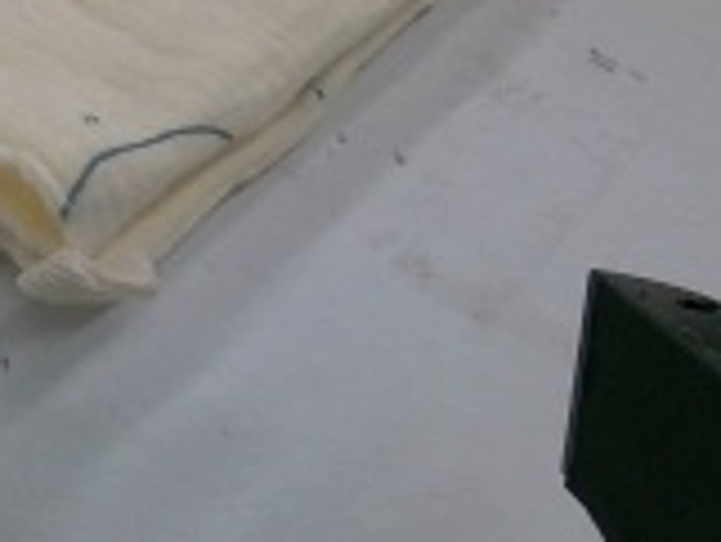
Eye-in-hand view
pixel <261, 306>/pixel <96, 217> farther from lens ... pixel <261, 306>
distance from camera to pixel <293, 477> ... 175 mm
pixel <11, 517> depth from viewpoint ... 156 mm
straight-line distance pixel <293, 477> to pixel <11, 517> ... 50 mm
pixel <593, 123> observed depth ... 258 mm
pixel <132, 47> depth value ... 196 mm
